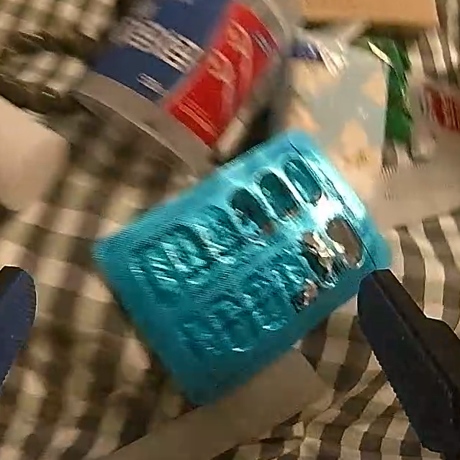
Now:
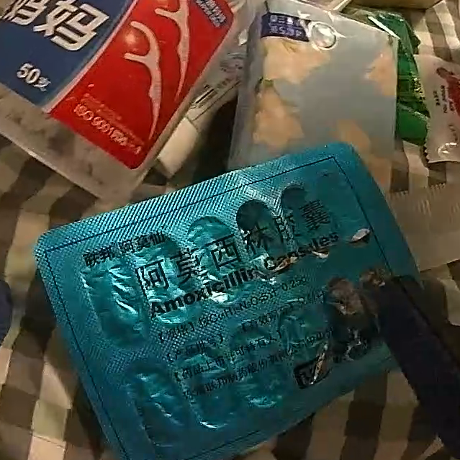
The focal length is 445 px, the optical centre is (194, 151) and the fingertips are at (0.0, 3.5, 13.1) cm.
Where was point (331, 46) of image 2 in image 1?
[341, 70]
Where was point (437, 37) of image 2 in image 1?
[426, 59]
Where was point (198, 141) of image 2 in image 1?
[243, 132]
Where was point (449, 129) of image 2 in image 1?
[430, 133]
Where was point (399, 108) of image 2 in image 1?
[389, 116]
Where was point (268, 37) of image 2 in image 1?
[295, 60]
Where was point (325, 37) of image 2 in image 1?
[336, 62]
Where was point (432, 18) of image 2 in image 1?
[423, 43]
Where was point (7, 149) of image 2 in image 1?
[104, 135]
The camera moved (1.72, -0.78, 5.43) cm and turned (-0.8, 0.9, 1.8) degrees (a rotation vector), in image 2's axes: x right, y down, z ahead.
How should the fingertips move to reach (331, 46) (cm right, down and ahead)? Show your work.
In image 1: (341, 70)
Lens distortion: too large to triangulate
Depth ~ 13.1 cm
Right of the camera ~ 4.2 cm
Down from the camera ~ -3.3 cm
From the fingertips = (right, down, depth) - fingertips = (4.2, -3.3, 13.1) - (0.0, 3.5, 13.1) = (4.2, -6.8, 0.0) cm
Would the fingertips close on that exact spot? no
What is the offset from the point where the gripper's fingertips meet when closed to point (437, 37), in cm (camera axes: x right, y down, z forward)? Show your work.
In image 1: (426, 59)
Lens distortion: significant, but it mostly cancels in the depth
With the camera's turn undone = (426, 59) rotated by (0.8, -0.9, -1.8) degrees = (415, 46)
Shift in x = 415 - 437 = -22 px
Pixels from centre = 415 - 194 = 221 px
Depth = (focal length * move right - pixels from centre * move ahead) / shift = (445 * 1.72 - 221 * 5.43) / (-22) = (765.4 - 1200.03) / (-22) = -434.63 / (-22) = 19.8 cm
Right of the camera ~ 12.4 cm
Down from the camera ~ -5.8 cm
From the fingertips = (right, down, depth) - fingertips = (12.4, -5.8, 19.8) - (0.0, 3.5, 13.1) = (12.4, -9.3, 6.7) cm
Would the fingertips close on that exact spot? no
